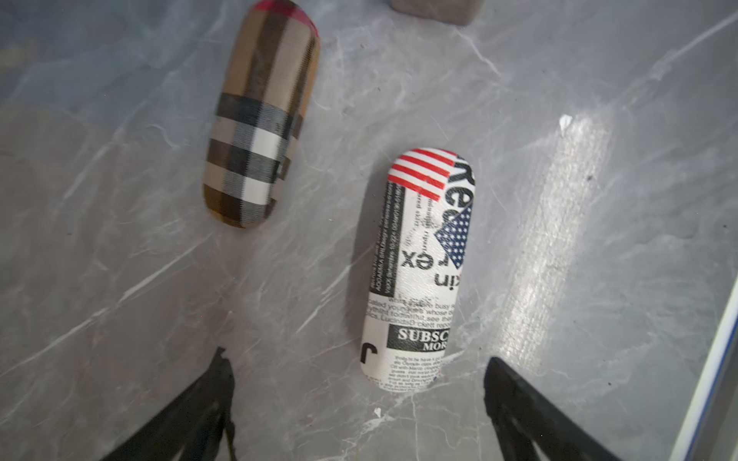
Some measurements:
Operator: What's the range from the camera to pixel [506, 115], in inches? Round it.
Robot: 7 in
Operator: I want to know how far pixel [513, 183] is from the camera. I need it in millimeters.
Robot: 187 mm
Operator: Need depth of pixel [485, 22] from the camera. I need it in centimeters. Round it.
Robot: 18 cm
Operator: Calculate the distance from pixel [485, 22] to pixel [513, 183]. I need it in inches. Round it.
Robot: 4 in
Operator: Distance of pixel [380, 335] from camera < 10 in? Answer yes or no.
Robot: yes
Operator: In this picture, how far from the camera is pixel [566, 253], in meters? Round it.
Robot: 0.18 m
